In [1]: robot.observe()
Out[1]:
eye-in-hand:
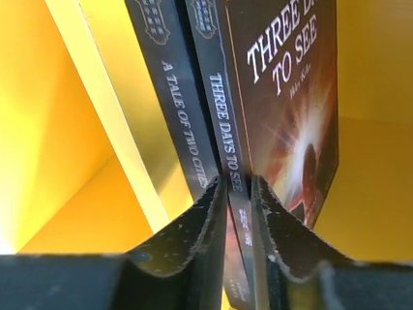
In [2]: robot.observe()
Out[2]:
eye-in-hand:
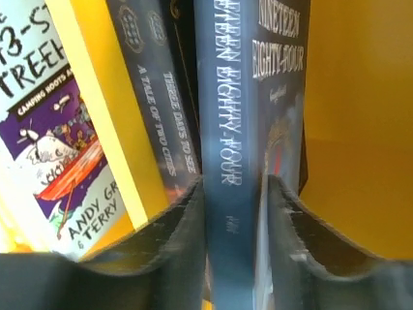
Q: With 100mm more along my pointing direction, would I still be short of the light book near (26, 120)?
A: No
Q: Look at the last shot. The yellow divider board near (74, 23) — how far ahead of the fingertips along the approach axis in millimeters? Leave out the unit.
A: 44
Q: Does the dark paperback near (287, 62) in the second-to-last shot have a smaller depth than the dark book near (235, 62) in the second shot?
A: No
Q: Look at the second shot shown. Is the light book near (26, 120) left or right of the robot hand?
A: left
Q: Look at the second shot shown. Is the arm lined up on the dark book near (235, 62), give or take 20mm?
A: No
